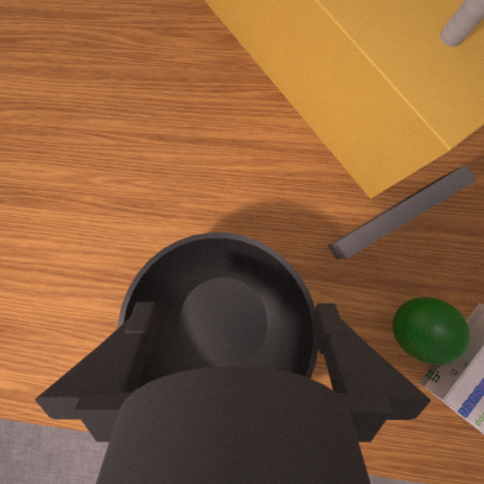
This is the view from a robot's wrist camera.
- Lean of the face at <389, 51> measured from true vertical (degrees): 90°
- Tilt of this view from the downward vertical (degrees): 6°
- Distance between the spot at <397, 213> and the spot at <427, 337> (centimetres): 6.7 centimetres
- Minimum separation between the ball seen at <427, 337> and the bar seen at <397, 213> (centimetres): 3.9 centimetres
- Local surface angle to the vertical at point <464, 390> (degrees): 90°
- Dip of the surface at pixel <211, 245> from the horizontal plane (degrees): 64°
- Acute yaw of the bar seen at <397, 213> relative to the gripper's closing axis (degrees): 31°
